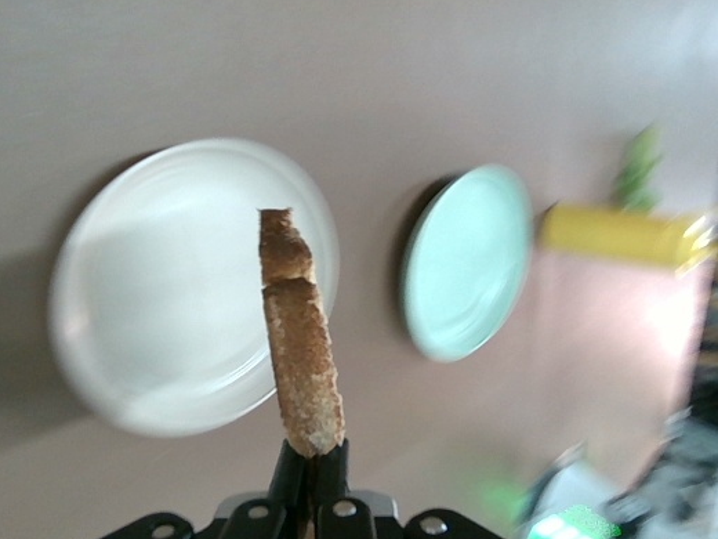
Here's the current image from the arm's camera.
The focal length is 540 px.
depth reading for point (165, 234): 34.6 cm
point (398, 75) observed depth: 47.2 cm
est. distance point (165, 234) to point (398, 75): 25.3 cm
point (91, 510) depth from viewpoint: 35.8 cm
